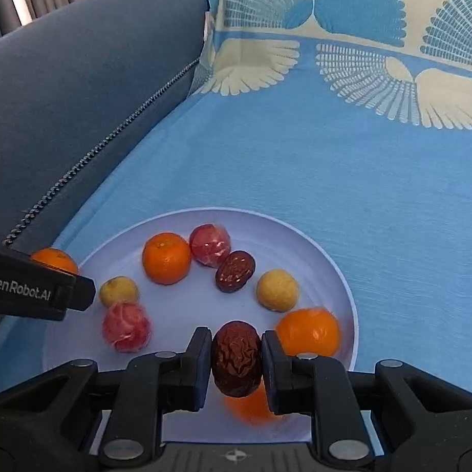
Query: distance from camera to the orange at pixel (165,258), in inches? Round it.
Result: 11 inches
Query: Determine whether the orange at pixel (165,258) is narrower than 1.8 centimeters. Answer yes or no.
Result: no
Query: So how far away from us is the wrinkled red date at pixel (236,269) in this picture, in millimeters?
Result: 264 millimeters
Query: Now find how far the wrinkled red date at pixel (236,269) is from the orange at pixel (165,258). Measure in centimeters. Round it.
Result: 5 centimeters
